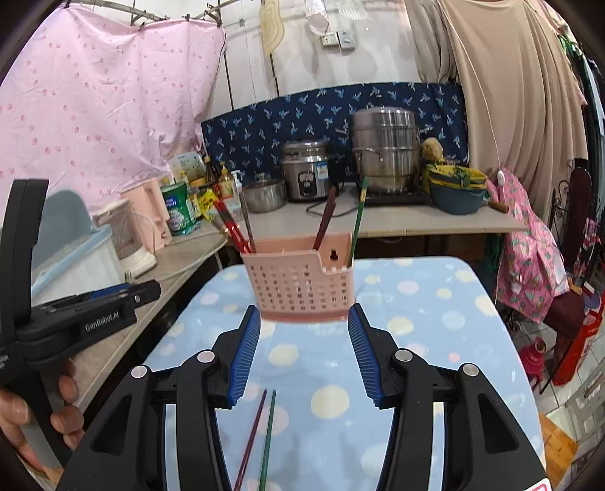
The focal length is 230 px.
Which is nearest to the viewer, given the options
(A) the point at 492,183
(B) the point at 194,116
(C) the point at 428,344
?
(C) the point at 428,344

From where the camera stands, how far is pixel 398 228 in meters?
0.647

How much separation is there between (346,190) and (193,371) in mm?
1131

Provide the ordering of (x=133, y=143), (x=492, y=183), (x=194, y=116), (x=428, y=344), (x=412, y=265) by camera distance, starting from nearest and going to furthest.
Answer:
1. (x=428, y=344)
2. (x=412, y=265)
3. (x=133, y=143)
4. (x=492, y=183)
5. (x=194, y=116)

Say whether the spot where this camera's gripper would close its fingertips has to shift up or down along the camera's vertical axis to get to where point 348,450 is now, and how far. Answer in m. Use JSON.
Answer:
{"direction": "down", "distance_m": 0.197}

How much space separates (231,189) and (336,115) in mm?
636

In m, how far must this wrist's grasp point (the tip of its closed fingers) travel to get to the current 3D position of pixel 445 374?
0.081

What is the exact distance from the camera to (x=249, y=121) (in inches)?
42.61

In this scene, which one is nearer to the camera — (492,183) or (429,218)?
(429,218)

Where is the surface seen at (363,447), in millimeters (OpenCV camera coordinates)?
(70, 231, 201)

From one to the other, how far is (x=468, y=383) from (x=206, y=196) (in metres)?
1.139

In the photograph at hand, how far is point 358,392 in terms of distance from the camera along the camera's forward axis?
0.276 meters

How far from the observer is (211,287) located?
572mm

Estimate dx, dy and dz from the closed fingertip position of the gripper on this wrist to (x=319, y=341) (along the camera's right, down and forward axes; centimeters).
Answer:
(2.5, 11.0, 24.4)

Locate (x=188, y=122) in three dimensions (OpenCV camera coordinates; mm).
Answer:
(-605, -686, 979)

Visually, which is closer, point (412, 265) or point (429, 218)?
point (412, 265)

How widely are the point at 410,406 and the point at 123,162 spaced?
1.012 m

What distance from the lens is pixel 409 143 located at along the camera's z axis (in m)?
0.708

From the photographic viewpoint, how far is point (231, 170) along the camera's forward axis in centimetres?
127.6

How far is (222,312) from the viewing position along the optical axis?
0.479 m

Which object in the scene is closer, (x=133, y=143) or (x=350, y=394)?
(x=350, y=394)

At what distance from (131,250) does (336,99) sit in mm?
1086

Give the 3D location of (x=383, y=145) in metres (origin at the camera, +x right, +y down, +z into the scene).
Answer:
(0.276, -0.375, 0.718)

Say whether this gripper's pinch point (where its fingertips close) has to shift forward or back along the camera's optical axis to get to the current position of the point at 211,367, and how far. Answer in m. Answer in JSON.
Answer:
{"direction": "back", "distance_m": 0.059}

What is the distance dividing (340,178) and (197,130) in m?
0.859

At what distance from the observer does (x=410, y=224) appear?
66.0cm

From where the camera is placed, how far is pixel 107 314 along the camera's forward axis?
9.5 centimetres
